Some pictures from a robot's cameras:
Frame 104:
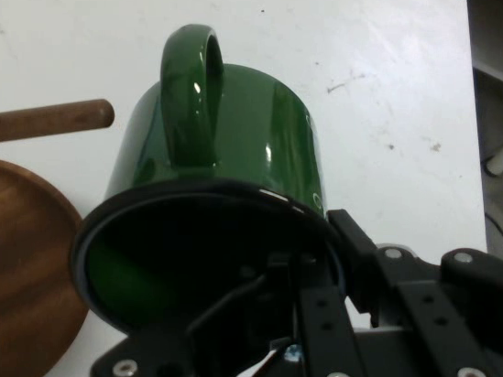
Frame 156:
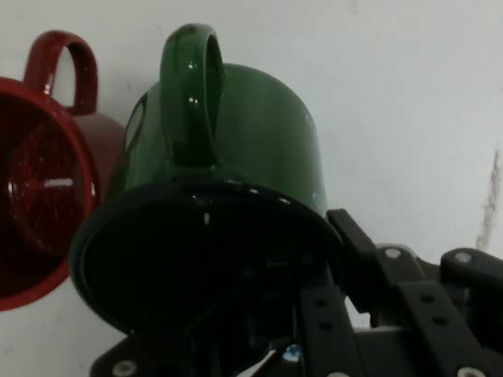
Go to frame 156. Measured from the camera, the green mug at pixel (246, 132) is 169 millimeters away.
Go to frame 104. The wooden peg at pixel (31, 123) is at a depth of 171 millimeters.
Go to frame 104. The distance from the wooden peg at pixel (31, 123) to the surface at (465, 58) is 519 millimeters.
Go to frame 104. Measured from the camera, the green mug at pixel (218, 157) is 154 millimeters away.
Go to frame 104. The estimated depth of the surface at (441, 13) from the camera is 616 millimeters.
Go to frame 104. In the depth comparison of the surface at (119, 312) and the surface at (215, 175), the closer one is the surface at (215, 175).
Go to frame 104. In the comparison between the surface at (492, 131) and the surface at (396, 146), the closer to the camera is the surface at (396, 146).
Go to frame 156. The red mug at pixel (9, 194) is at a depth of 302 millimeters.
